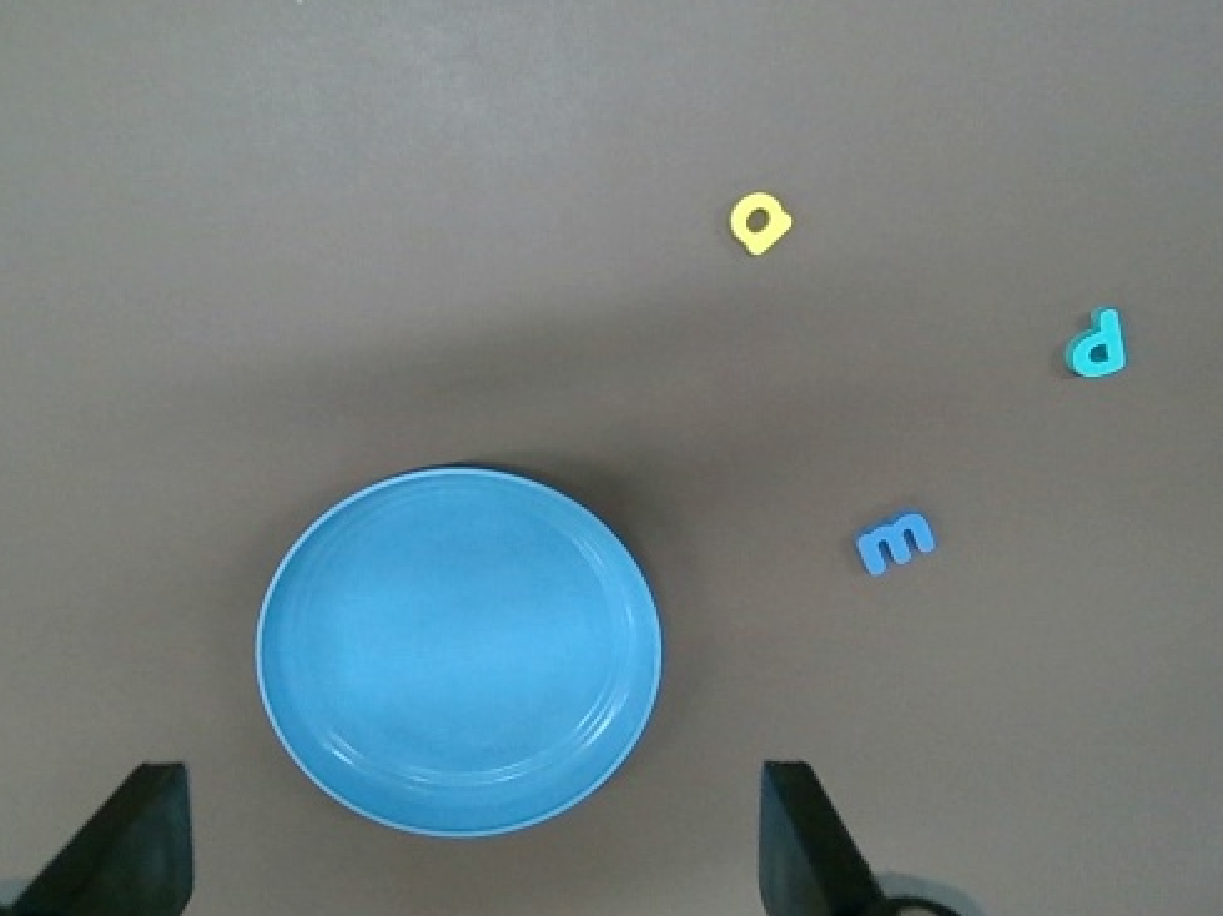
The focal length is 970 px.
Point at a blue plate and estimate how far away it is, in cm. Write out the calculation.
Location: (458, 655)
Endpoints: (258, 651), (660, 651)
Apparent span = 660 - 258 = 402 px
Actual span: about 19.7 cm
Depth = focal length * actual span / apparent span = 970 * 19.7 / 402 = 47.5 cm
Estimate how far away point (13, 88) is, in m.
0.426
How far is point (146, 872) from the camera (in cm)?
13.3
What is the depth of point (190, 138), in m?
0.434
